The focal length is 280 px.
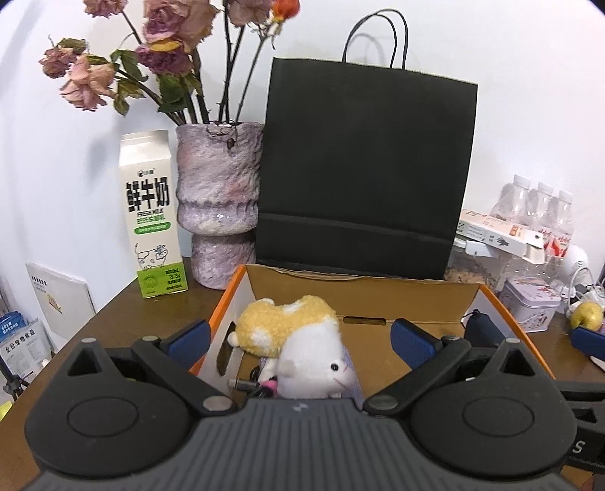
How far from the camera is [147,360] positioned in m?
0.075

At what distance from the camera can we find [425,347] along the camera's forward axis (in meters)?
0.102

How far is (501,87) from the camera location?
318 millimetres

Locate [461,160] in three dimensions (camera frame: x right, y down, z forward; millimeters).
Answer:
(188, -107, 281)

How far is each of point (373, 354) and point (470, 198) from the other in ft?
1.016

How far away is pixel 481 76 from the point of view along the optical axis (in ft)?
1.049

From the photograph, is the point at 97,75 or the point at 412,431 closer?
the point at 412,431

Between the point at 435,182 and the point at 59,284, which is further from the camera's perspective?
the point at 59,284

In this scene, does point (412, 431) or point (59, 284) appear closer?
point (412, 431)

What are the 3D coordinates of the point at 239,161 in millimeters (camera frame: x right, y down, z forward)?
(-77, -114, 336)

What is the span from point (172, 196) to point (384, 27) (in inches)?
16.02

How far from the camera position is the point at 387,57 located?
1.127 feet

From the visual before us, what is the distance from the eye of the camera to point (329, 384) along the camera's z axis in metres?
0.198

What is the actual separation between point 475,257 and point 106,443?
42.2 cm

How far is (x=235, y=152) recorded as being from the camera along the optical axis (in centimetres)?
32.9

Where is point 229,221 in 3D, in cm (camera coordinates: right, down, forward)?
(-9.3, -4.0, 35.7)

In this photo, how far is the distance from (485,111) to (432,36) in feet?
0.492

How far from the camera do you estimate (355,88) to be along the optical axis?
0.927 ft

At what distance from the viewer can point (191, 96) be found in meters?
0.322

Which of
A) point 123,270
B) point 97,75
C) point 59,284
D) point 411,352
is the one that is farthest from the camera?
point 59,284

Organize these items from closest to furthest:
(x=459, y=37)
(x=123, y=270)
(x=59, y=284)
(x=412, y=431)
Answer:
(x=412, y=431) < (x=459, y=37) < (x=123, y=270) < (x=59, y=284)

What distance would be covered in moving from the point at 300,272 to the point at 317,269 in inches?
1.17
